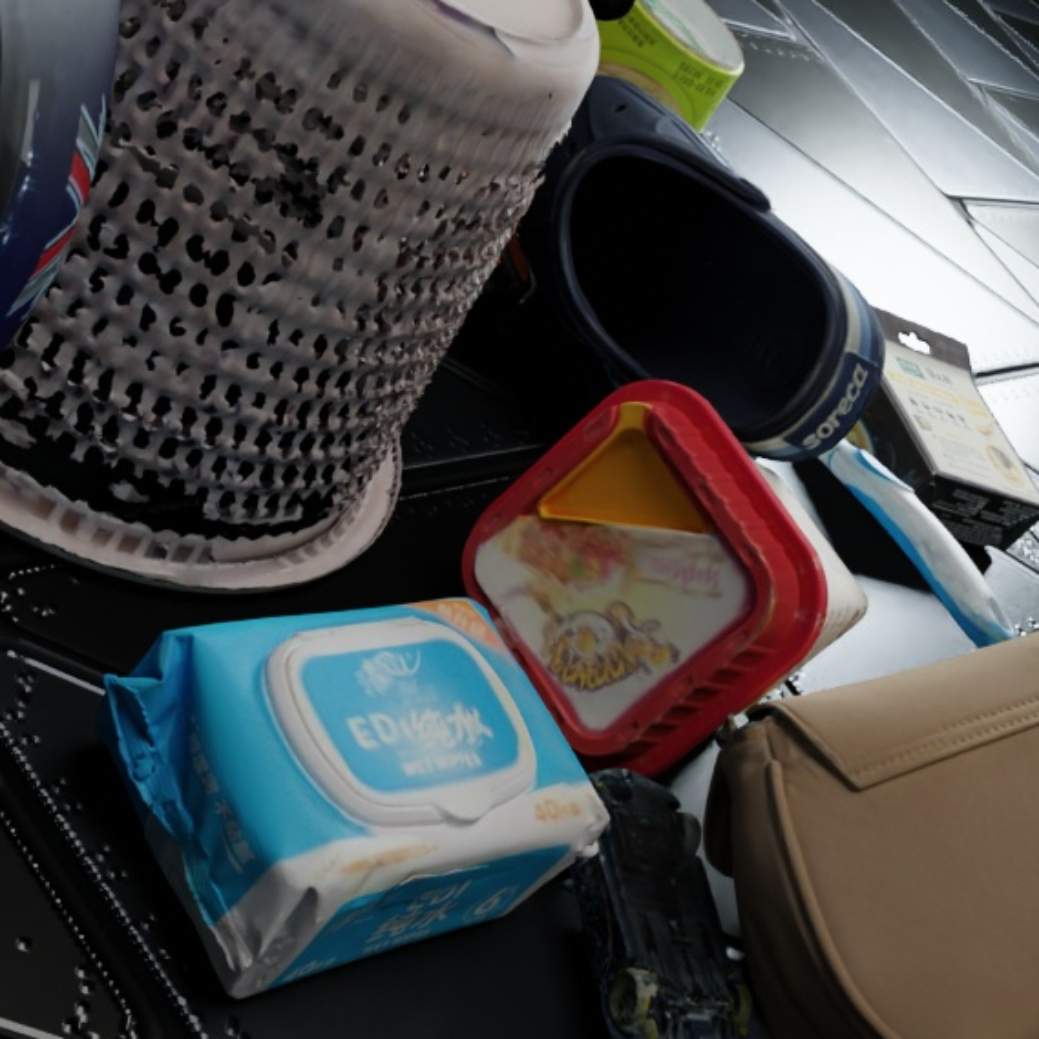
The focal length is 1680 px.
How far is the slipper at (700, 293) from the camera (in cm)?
70.6
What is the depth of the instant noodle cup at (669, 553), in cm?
61.8
